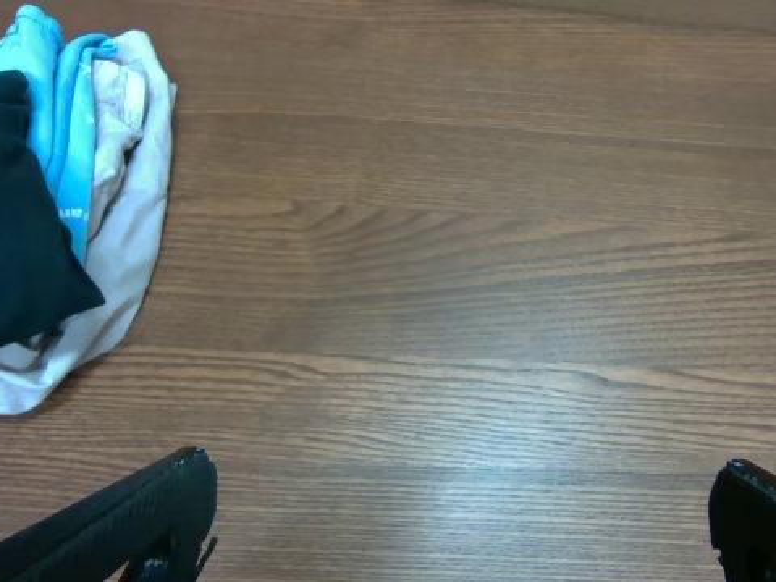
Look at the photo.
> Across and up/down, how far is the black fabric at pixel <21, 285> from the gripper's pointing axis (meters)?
0.217 meters to the left, 0.037 meters down.
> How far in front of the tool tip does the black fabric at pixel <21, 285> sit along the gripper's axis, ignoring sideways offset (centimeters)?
Approx. 15.8 centimeters.
